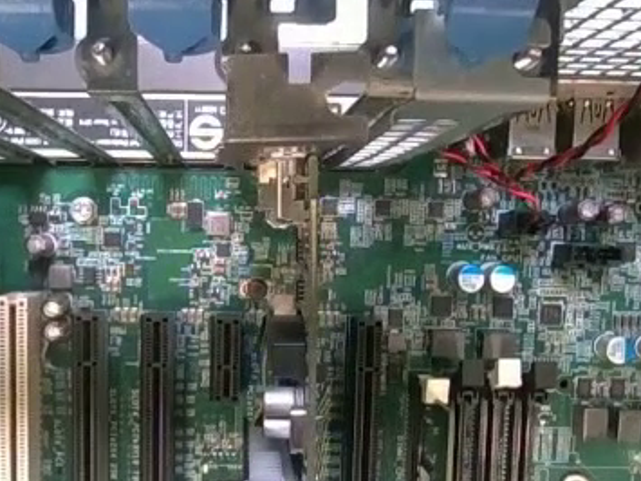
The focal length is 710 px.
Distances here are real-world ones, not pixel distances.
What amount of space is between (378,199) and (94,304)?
0.297ft

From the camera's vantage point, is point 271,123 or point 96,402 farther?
point 96,402

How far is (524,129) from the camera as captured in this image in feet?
0.674

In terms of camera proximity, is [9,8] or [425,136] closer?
[9,8]

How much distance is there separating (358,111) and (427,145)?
0.131 feet

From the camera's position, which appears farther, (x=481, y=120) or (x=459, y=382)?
(x=459, y=382)

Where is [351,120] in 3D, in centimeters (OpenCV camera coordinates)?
(0.5, -2.0, 12.3)

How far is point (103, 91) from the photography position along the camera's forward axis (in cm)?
10.4

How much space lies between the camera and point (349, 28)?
105mm

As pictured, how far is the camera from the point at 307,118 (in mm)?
119

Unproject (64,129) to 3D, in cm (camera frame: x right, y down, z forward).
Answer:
(-5.3, -2.3, 14.3)

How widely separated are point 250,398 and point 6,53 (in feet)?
0.454

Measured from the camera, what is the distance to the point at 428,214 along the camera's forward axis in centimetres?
21.9

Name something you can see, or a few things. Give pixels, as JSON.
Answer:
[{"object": "gpu", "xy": [282, 387]}]

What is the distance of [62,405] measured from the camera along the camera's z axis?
0.669ft

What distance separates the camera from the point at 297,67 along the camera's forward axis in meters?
0.106

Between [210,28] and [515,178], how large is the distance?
0.140 meters

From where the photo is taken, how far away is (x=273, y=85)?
4.27 inches
